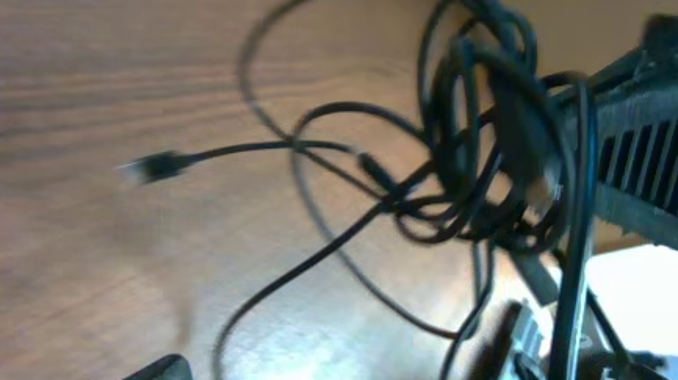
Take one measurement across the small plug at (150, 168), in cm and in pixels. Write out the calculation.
Actual size ≈ 3.8 cm
Edge pixels: (127, 175), (189, 158)
Apparent size = √((189 − 127)² + (175 − 158)²) = 64 px
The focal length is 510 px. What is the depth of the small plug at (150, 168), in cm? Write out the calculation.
Depth = focal length × actual size / apparent size = 510 × 3.8 / 64 = 30.3 cm
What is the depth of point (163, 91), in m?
0.299
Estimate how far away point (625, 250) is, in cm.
92.4
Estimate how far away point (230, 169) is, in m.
0.326
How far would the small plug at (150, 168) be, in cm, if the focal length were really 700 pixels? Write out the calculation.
Depth = focal length × actual size / apparent size = 700 × 3.8 / 64 = 41.6 cm
